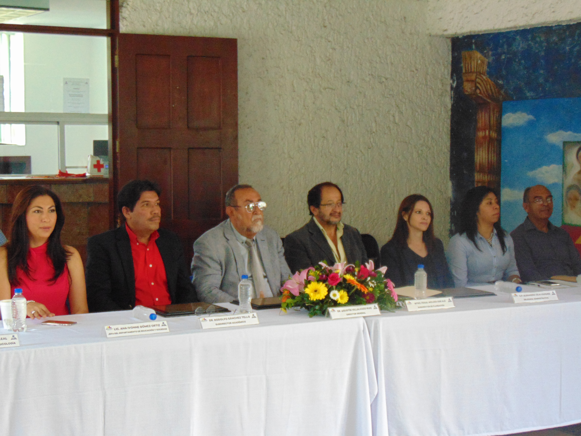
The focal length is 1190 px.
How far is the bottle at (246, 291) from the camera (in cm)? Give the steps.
Endpoints: (245, 274), (245, 313)
Actual span ≈ 18.8 cm
Span in pixels = 313 - 274 = 39 px
Depth = focal length * actual span / span in pixels = 1190 * 18.8 / 39 = 573.6 cm
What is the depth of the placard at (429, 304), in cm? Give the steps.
Endpoints: (406, 305), (453, 302)
Actual span ≈ 22.8 cm
Span in pixels = sqrt((453 - 406)^2 + (305 - 302)^2) = 47 px
Depth = focal length * actual span / span in pixels = 1190 * 22.8 / 47 = 577.3 cm
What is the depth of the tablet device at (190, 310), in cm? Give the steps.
Endpoints: (148, 307), (230, 310)
Actual span ≈ 40.1 cm
Span in pixels = sqrt((230 - 148)^2 + (310 - 307)^2) = 82 px
Depth = focal length * actual span / span in pixels = 1190 * 40.1 / 82 = 581.9 cm
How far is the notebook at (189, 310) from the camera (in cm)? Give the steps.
Endpoints: (148, 307), (230, 311)
Actual span ≈ 40.1 cm
Span in pixels = sqrt((230 - 148)^2 + (311 - 307)^2) = 82 px
Depth = focal length * actual span / span in pixels = 1190 * 40.1 / 82 = 581.9 cm
